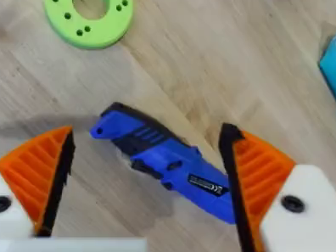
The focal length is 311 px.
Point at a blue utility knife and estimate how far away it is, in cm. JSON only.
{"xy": [164, 163], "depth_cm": 28.6}
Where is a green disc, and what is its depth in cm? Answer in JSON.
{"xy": [87, 9], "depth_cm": 32.1}
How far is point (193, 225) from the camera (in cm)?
36.7
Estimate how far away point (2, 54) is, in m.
0.30
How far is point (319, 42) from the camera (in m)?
0.42
